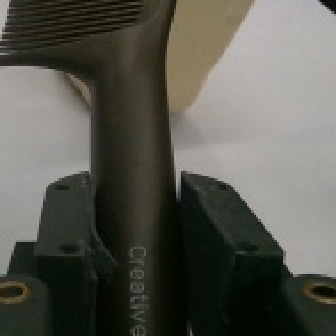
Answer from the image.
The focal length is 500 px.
> From where the camera is, is the cup seen at (218, 5) the more distant one compared to point (154, 239)? Format: JSON
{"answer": true}
> So which is further, point (293, 101) or point (23, 28)? Format: JSON
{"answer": "point (293, 101)"}
> Is point (161, 119) nearer the camera than point (307, 234), or is it the reverse? Format: JSON
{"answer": "point (161, 119)"}
> In terms of distance from the camera, does point (113, 305) exceed point (186, 94)? Format: JSON
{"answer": false}
